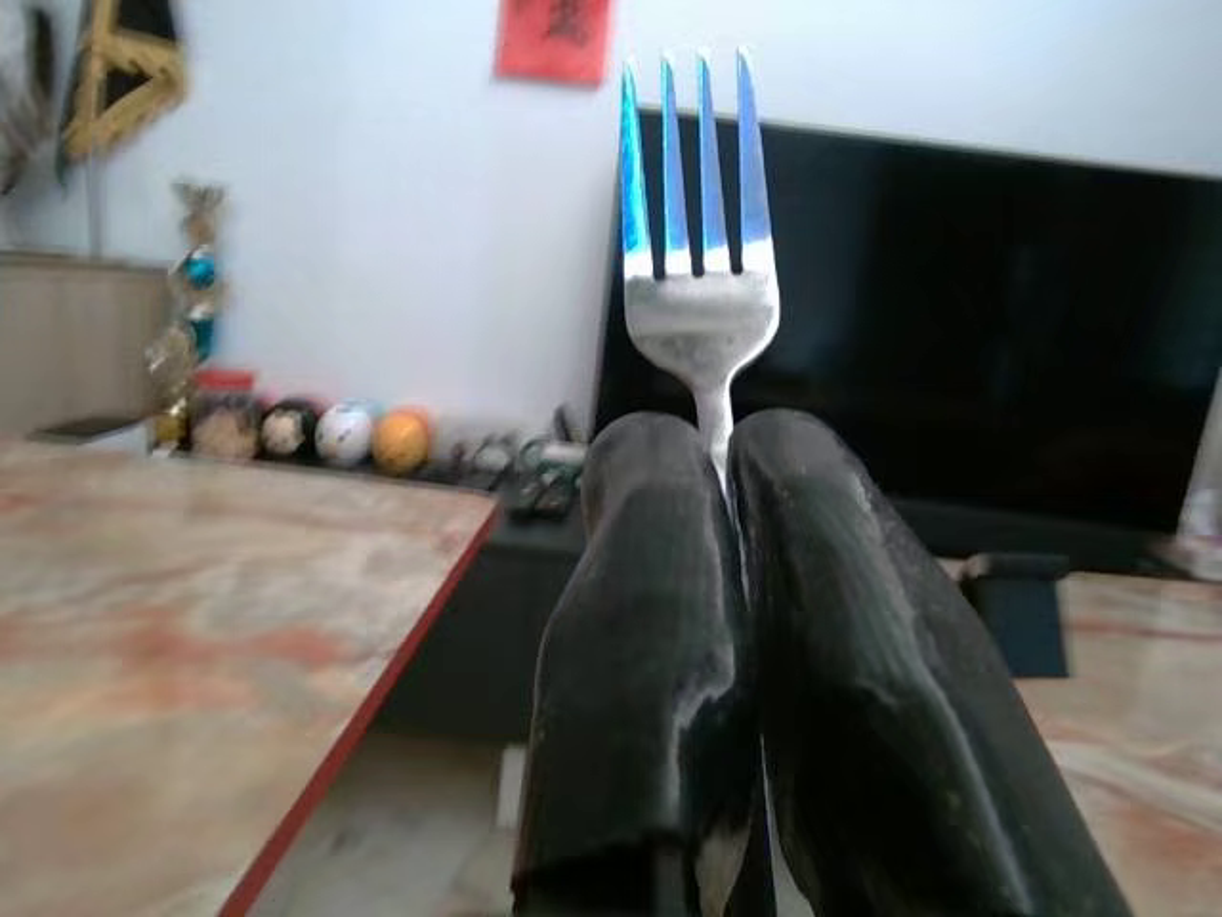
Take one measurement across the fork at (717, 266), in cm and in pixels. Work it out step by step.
Actual span ≈ 2.4 cm
Endpoints: (623, 270), (774, 264)
Span in pixels = √((774 - 623)² + (270 - 264)²) = 151 px
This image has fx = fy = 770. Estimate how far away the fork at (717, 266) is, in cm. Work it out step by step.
Distance from the camera = focal length · actual span / span in pixels = 770 · 2.4 / 151 = 12.2 cm
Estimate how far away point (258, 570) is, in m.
0.559
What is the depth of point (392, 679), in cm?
45.2
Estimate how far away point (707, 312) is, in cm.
11.8
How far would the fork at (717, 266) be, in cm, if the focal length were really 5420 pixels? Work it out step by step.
Distance from the camera = focal length · actual span / span in pixels = 5420 · 2.4 / 151 = 86.1 cm
